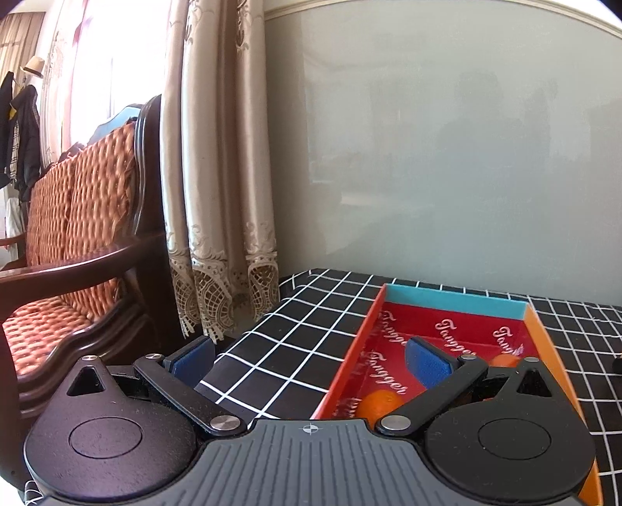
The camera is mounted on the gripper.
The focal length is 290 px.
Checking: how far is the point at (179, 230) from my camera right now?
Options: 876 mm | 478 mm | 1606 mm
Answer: 478 mm
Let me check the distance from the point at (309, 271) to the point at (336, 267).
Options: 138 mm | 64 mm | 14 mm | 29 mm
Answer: 64 mm
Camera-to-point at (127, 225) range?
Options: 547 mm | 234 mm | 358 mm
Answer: 547 mm
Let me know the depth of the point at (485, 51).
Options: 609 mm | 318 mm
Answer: 318 mm
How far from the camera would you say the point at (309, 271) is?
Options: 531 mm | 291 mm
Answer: 531 mm
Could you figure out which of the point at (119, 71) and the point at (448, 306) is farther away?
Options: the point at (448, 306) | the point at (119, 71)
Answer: the point at (119, 71)
